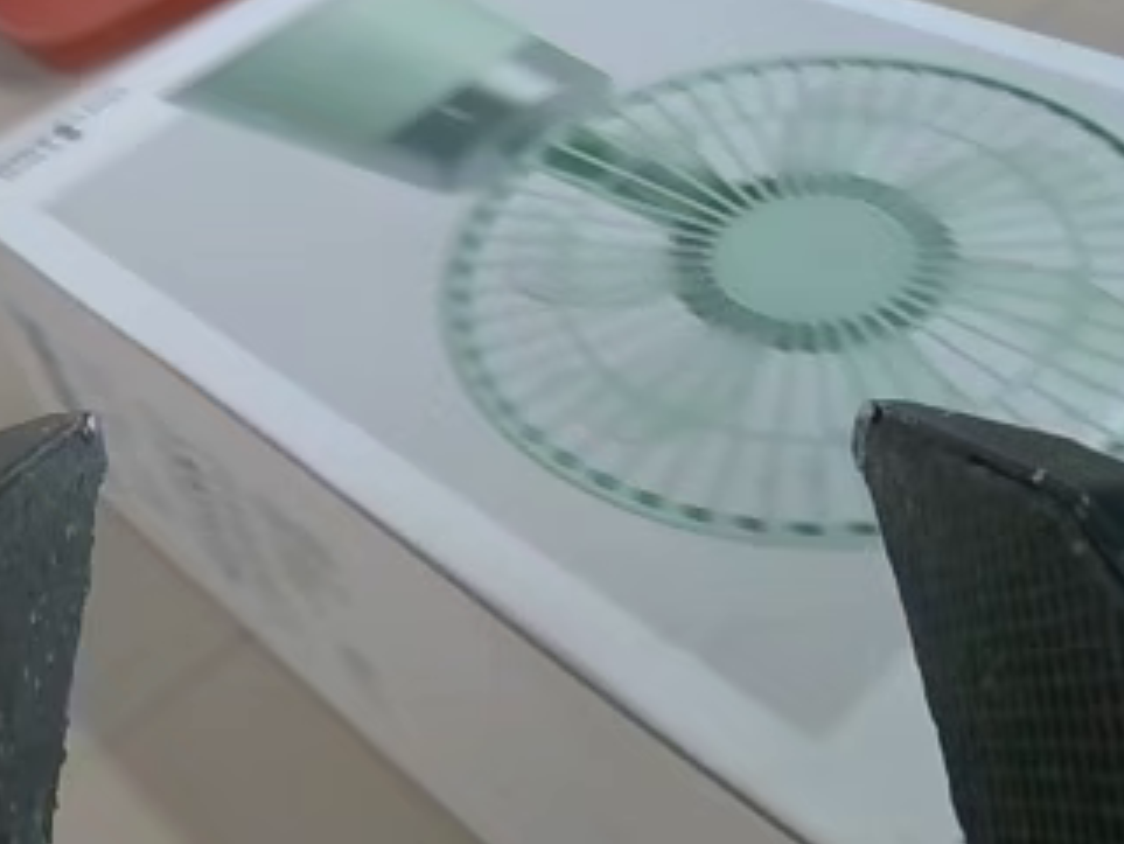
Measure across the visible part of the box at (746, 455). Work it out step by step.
Actual span ≈ 16.7 cm
Opposite edges: (438, 800), (1109, 52)
Span in the image = √((1109 − 438)² + (800 − 52)²) = 1005 px
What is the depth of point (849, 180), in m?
0.215
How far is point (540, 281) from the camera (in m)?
0.209
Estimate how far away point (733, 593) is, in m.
0.163
